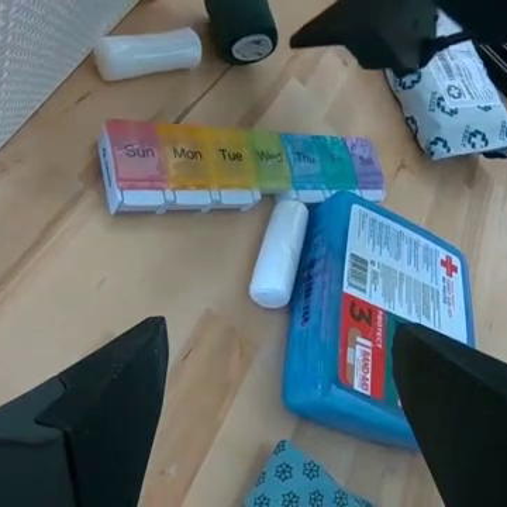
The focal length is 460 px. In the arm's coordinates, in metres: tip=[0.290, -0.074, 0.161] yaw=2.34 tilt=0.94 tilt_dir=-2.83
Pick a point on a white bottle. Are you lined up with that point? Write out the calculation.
White bottle: at (278, 254)
Where the gripper would land, going straight down: (99, 415)
Offset right in the picture ≈ 0.096 m
Offset up in the picture ≈ 0.103 m
Picture right, in the arm's axes = (cos(yaw), sin(yaw)) = (cos(2.34), sin(2.34)) = (-0.696, 0.718)
Picture up, in the arm's axes = (-sin(yaw), cos(yaw)) = (-0.718, -0.696)
Move = offset right * picture right + offset up * picture up = 0.096 * (-0.696, 0.718) + 0.103 * (-0.718, -0.696) = (-0.141, -0.003) m
Target = tip + move = (0.290, -0.074) + (-0.141, -0.003) = (0.149, -0.077) m
Distance to move = sqrt((-0.141)^2 + (-0.003)^2) = 0.141 m
Lined up (within 0.02 m)? 0.141 >= 0.02, so no
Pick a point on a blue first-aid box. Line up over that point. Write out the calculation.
Blue first-aid box: at (376, 324)
Where the gripper would land, going straight down: (99, 415)
Offset right in the picture ≈ 0.153 m
Offset up in the picture ≈ 0.058 m
Picture right, in the arm's axes = (cos(yaw), sin(yaw)) = (cos(2.34), sin(2.34)) = (-0.696, 0.718)
Picture up, in the arm's axes = (-sin(yaw), cos(yaw)) = (-0.718, -0.696)
Move = offset right * picture right + offset up * picture up = 0.153 * (-0.696, 0.718) + 0.058 * (-0.718, -0.696) = (-0.148, 0.069) m
Target = tip + move = (0.290, -0.074) + (-0.148, 0.069) = (0.142, -0.005) m
Distance to move = sqrt((-0.148)^2 + 0.069^2) = 0.163 m
Lined up to begin with (within 0.02 m)? 0.163 >= 0.02, so no
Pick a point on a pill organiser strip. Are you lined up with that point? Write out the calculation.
Pill organiser strip: at (242, 166)
Where the gripper would land, going straight down: (99, 415)
Offset right in the picture ≈ 0.069 m
Offset up in the picture ≈ 0.163 m
Picture right, in the arm's axes = (cos(yaw), sin(yaw)) = (cos(2.34), sin(2.34)) = (-0.696, 0.718)
Picture up, in the arm's axes = (-sin(yaw), cos(yaw)) = (-0.718, -0.696)
Move = offset right * picture right + offset up * picture up = 0.069 * (-0.696, 0.718) + 0.163 * (-0.718, -0.696) = (-0.165, -0.064) m
Target = tip + move = (0.290, -0.074) + (-0.165, -0.064) = (0.125, -0.138) m
Distance to move = sqrt((-0.165)^2 + (-0.064)^2) = 0.177 m
Lined up (within 0.02 m)? 0.177 >= 0.02, so no
